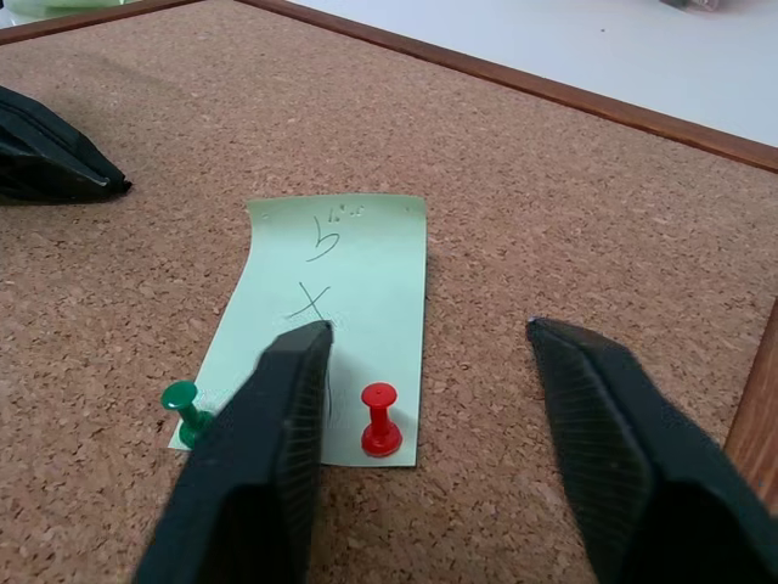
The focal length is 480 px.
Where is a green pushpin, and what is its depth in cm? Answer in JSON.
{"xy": [186, 406], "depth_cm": 9.0}
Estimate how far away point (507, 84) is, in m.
0.228
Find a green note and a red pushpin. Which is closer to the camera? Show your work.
Green note: pixel (336, 310), depth: about 12.1 cm
Red pushpin: pixel (378, 417), depth: about 9.3 cm
Depths: 9.3 < 12.1
Answer: red pushpin
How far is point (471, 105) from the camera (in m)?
0.212
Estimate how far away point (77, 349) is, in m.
0.112
